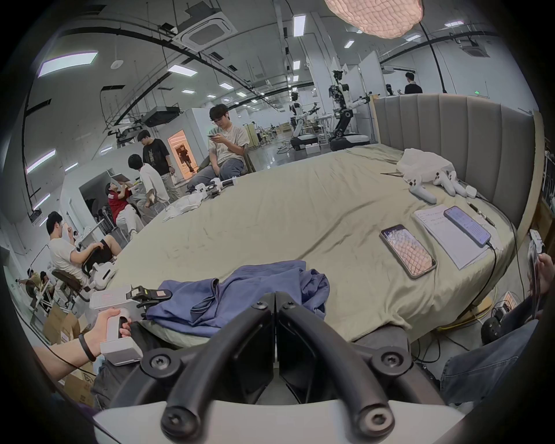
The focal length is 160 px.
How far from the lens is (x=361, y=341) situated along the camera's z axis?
0.595 feet

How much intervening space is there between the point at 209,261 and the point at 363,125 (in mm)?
4252

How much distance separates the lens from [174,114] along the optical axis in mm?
5278

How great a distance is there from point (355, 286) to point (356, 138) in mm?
2752

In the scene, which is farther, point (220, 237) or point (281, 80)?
point (281, 80)

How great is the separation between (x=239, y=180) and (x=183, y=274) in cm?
87.6

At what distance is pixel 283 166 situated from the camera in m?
1.118

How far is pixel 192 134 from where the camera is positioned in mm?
6023

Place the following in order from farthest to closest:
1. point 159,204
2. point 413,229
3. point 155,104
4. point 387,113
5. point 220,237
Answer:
point 155,104 → point 159,204 → point 387,113 → point 220,237 → point 413,229

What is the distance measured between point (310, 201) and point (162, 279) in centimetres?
58.3

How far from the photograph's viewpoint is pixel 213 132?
1.598 m

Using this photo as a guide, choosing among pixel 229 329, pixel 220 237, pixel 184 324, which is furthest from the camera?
pixel 220 237

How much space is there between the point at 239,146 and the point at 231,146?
9.2cm

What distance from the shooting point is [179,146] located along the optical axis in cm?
624.6

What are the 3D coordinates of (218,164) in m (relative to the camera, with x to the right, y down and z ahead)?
(-0.620, -0.610, 1.598)

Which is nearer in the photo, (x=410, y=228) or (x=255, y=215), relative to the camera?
(x=410, y=228)

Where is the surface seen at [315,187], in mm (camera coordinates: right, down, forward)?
(159, -146, 664)

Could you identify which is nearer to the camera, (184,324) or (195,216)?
(184,324)

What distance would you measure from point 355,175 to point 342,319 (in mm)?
622

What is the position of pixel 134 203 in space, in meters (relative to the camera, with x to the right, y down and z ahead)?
(-2.200, -0.288, 1.881)

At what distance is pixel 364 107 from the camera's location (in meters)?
2.716

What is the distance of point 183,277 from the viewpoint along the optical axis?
419 mm

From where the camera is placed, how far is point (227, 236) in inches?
21.47
